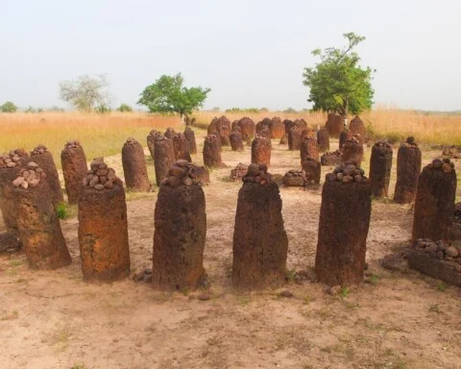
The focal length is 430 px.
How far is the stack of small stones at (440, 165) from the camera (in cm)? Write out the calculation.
Edge pixels: (429, 163), (454, 171)
True size ≈ 35.5 cm
Apparent size = √((454 - 429)² + (171 - 163)²) = 26 px
Distance = focal length · true size / apparent size = 430 · 35.5 / 26 = 587.1 cm
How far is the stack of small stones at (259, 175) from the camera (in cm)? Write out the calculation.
Edge pixels: (242, 177), (273, 181)
True size ≈ 34.2 cm
Apparent size = √((273 - 242)² + (181 - 177)²) = 31 px
Distance = focal length · true size / apparent size = 430 · 34.2 / 31 = 474.4 cm
